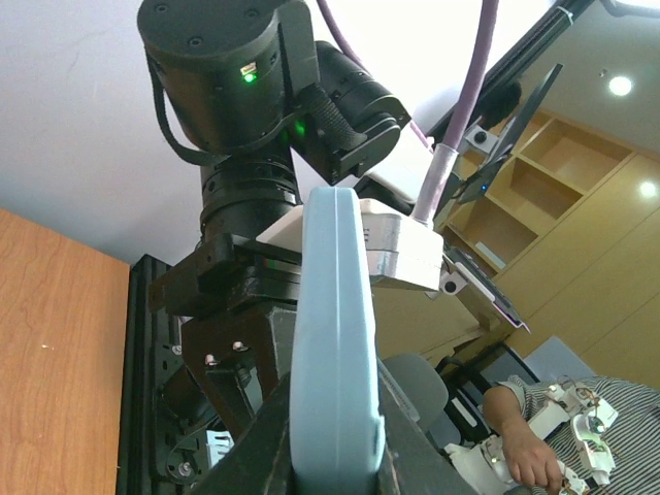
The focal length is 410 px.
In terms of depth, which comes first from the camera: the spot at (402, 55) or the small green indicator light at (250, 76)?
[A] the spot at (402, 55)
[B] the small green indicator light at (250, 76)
[B] the small green indicator light at (250, 76)
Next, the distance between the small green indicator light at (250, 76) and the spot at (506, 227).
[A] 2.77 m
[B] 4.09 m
[B] 4.09 m
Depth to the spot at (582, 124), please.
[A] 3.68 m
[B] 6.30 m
[A] 3.68 m
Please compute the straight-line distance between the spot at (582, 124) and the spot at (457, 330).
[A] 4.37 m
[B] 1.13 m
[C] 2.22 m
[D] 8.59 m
[C] 2.22 m
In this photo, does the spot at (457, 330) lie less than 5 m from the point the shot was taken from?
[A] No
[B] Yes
[B] Yes
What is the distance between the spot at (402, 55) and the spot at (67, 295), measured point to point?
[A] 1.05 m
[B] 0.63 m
[B] 0.63 m
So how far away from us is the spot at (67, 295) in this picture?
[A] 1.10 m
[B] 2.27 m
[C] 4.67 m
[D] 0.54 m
[D] 0.54 m
